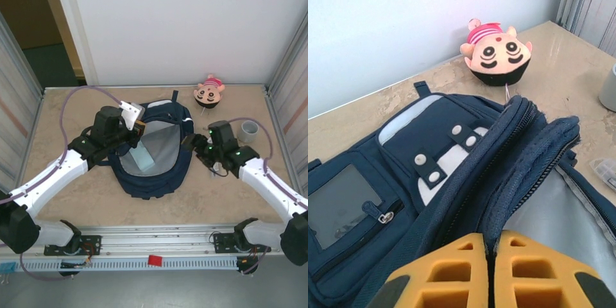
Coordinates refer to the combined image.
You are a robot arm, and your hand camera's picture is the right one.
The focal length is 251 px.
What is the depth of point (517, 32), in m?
0.671
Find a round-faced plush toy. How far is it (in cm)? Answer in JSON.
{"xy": [496, 54], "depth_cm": 46.7}
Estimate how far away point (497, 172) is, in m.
0.108
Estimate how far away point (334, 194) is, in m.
0.307
